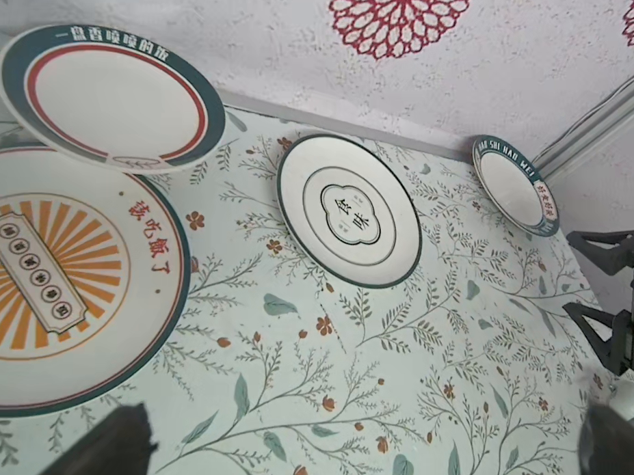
> Does the spot at <420, 204> appear deeper in the image than the spot at <321, 385>?
yes
> Does the spot at <461, 368> appear deeper in the image than the spot at <345, 75>?
no
> the camera and the spot at <213, 184> less than 100cm apart?
yes
> If I drew a straight line from the spot at <321, 385> to the spot at <270, 325>, how long would it be?
approx. 6.3cm
> I'd like the distance from the camera to the spot at <477, 460>.
approx. 43.9cm
> Estimate how far the spot at <461, 368> lies from the spot at <345, 75> in the physical scene.
approx. 34.7cm
> More than 80cm between the camera and the spot at <270, 325>?
no
> Distance between the spot at <477, 460> and the spot at <213, 184> please
approx. 34.3cm
